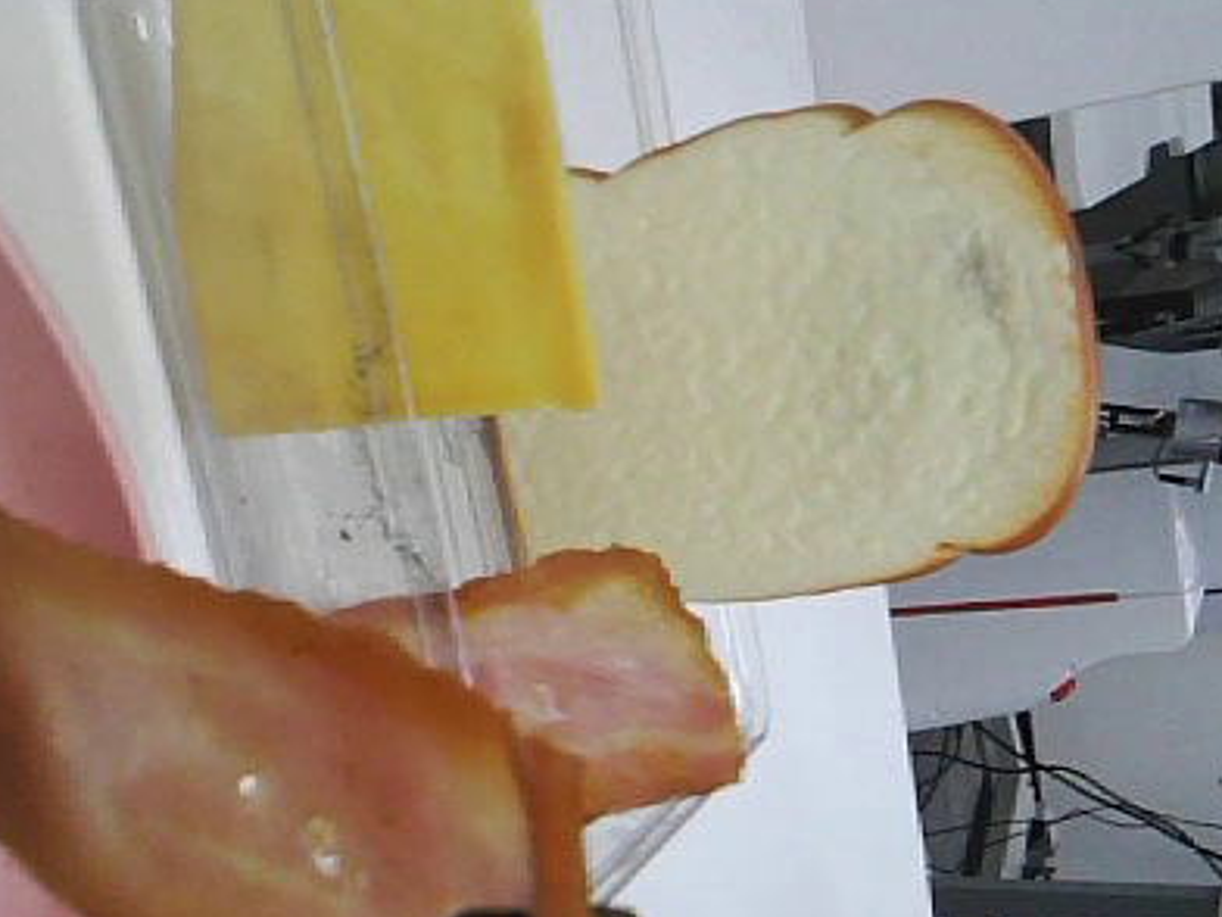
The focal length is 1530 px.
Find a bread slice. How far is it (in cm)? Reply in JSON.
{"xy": [843, 325], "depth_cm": 32.1}
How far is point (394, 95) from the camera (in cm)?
23.2
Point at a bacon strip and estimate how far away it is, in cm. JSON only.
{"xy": [587, 644], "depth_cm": 24.2}
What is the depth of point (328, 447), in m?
0.260
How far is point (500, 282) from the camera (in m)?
0.231
